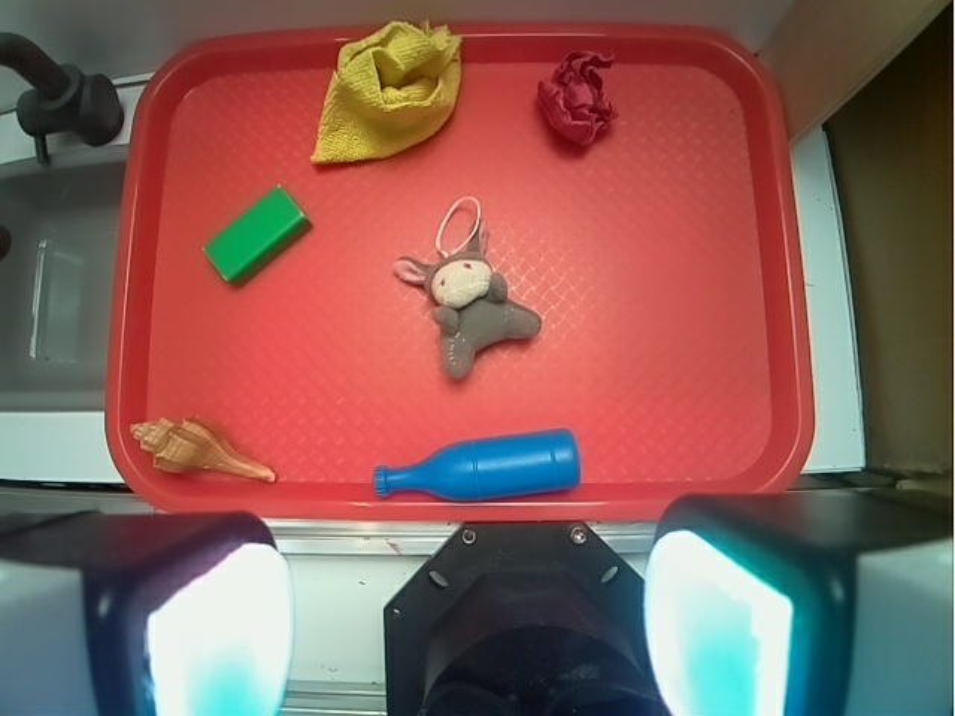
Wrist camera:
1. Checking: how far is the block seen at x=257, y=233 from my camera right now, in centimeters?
around 29.6 cm
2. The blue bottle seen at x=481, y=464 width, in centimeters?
around 3.2 cm
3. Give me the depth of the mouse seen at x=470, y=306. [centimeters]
around 26.8 cm
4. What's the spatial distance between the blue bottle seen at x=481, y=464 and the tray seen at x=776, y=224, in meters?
around 0.230 m
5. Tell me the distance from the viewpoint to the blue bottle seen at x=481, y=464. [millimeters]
around 266 mm
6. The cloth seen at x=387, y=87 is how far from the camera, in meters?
around 0.287 m
